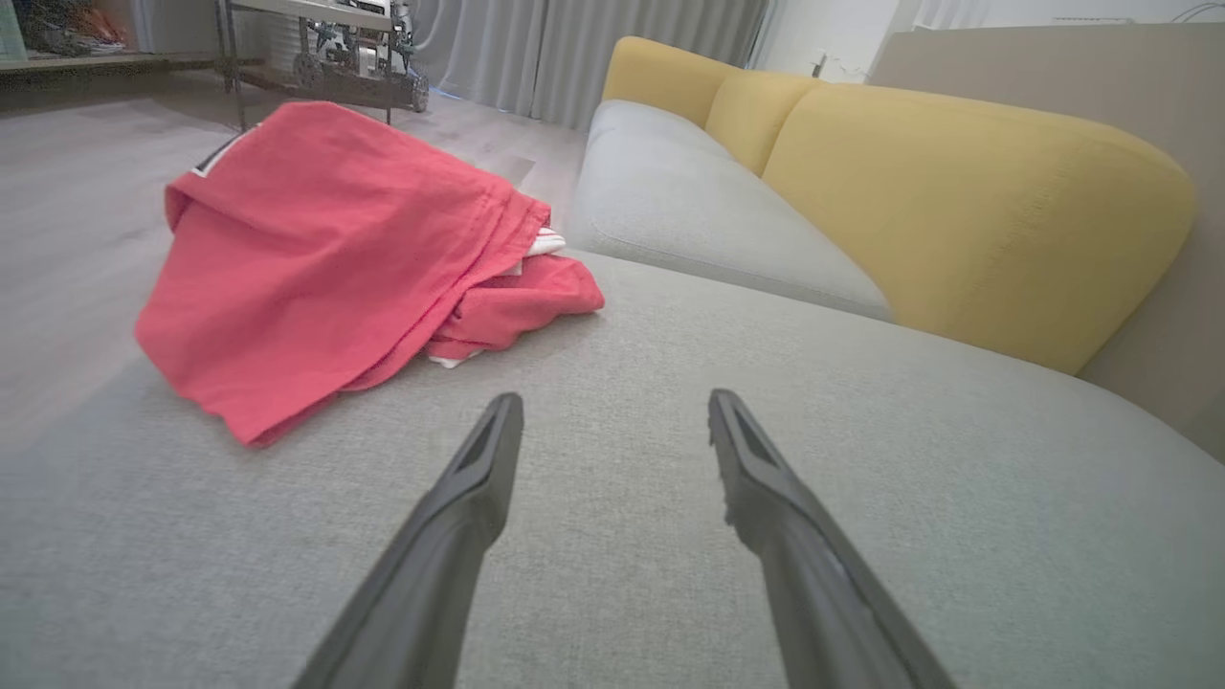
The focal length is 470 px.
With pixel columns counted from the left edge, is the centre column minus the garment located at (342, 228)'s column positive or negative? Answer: positive
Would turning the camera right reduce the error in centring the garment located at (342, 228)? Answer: no
